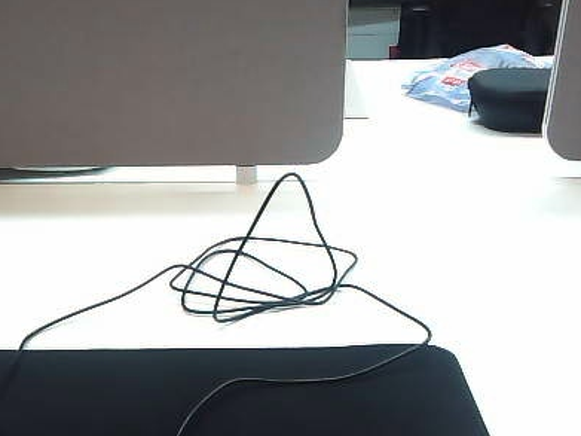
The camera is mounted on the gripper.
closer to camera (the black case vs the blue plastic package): black case
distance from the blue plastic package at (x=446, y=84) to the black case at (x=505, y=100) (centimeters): 19.9
